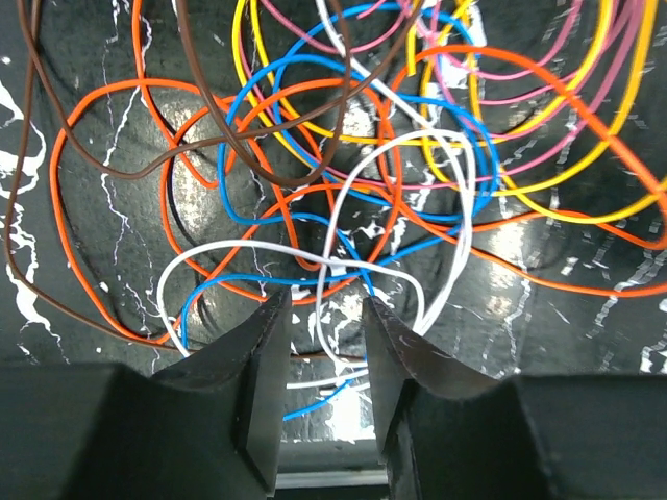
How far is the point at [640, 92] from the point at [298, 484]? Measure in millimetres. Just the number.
233

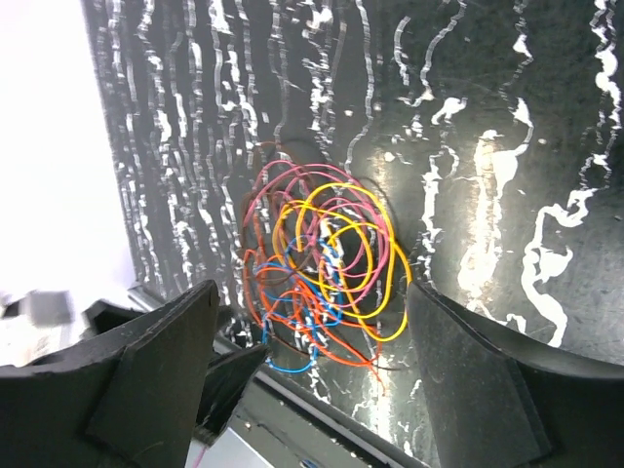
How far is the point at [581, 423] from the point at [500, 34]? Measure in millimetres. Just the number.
213

